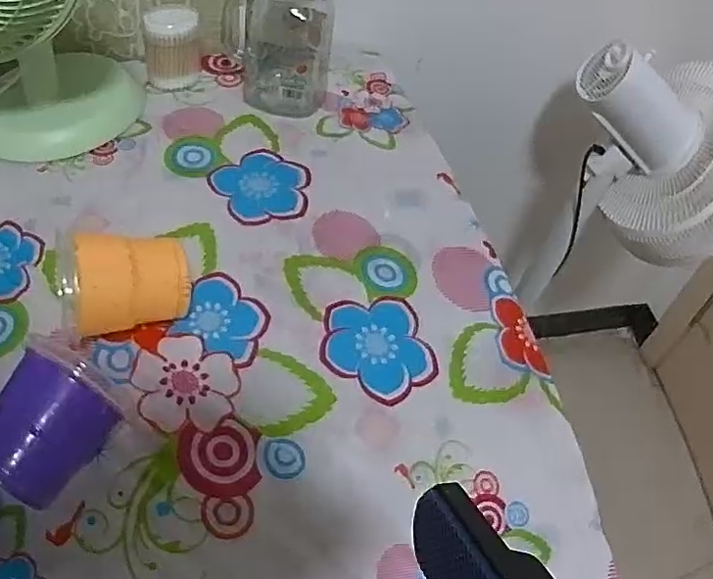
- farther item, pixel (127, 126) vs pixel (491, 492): Pixel (127, 126).
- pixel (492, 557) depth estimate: 3.6 inches.
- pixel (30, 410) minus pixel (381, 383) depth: -4.8 inches.
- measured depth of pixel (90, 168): 18.8 inches.
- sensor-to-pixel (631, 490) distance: 47.8 inches.
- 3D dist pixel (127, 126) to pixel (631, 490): 49.0 inches.
